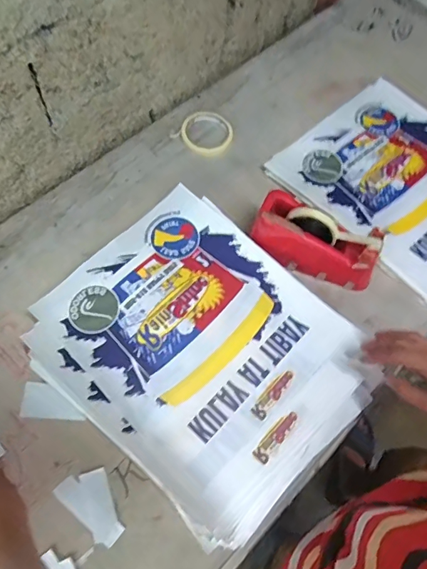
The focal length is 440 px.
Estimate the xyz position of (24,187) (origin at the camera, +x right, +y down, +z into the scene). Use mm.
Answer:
(-335, -172, 781)

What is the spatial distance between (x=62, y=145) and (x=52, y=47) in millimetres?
171

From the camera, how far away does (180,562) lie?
1.815 ft

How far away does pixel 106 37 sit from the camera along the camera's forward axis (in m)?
0.70

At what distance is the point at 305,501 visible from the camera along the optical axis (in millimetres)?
1290

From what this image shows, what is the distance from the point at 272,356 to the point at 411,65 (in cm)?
82.5

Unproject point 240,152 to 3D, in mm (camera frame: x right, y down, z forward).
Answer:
(51, -252, 839)

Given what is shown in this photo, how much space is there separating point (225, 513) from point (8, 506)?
25.0 centimetres

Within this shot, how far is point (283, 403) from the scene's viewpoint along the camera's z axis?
23.73 inches

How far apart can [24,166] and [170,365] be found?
42.7 centimetres

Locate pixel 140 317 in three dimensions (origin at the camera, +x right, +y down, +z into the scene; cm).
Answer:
(-10.7, 4.9, 65.0)

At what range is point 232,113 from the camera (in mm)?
884

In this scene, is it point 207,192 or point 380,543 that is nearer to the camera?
point 380,543

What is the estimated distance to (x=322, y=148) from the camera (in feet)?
2.80

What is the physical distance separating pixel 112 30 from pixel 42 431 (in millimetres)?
614

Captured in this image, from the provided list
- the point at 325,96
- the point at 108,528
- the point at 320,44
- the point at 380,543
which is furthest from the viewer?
the point at 320,44

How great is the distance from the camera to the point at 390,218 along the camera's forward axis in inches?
29.92

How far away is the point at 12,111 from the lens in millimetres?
656

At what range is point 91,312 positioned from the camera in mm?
652

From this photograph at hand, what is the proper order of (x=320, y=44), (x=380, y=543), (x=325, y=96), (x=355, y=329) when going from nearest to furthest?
(x=380, y=543) < (x=355, y=329) < (x=325, y=96) < (x=320, y=44)

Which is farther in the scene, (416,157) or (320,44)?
(320,44)

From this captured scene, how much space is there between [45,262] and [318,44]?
2.575ft
